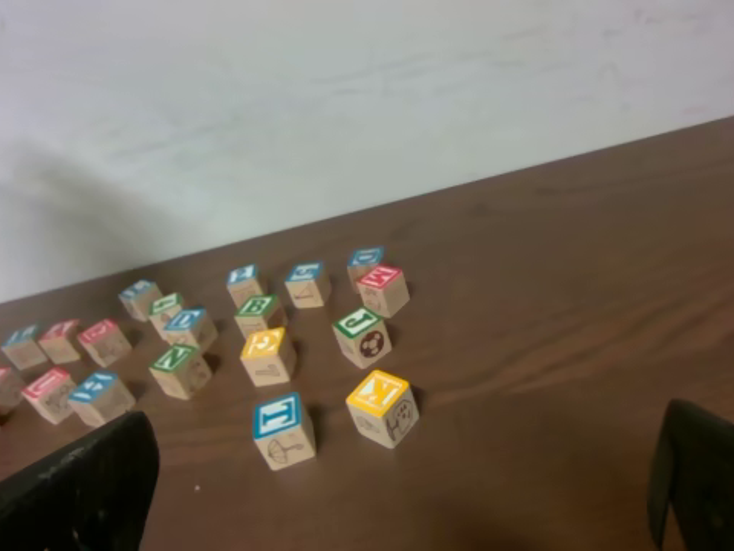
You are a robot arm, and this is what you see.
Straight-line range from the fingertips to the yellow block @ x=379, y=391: twenty-one centimetres.
